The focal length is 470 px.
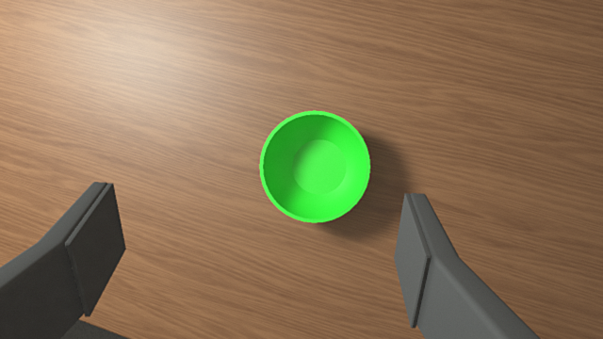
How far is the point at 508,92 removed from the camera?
1.318ft

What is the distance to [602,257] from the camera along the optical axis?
387 millimetres

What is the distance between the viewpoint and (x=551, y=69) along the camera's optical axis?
1.297ft

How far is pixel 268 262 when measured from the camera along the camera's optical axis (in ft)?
1.449

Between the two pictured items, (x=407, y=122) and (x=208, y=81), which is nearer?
(x=407, y=122)

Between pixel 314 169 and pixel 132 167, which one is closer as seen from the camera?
pixel 314 169

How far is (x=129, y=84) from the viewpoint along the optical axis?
1.541ft

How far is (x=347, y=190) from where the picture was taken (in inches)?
16.41

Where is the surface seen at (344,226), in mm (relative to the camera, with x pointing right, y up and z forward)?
(39, -52, 428)

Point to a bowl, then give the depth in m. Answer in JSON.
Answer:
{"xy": [315, 167], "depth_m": 0.429}

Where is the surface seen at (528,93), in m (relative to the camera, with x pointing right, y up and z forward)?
(0.194, 0.065, 0.399)

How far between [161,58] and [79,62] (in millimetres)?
91

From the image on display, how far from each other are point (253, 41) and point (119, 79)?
0.476 feet

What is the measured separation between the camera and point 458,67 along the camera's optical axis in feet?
1.344

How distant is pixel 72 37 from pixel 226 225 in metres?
0.255

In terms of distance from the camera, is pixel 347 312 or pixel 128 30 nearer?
pixel 347 312

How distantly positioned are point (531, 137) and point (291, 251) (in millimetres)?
235

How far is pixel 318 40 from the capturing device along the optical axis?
43.3cm
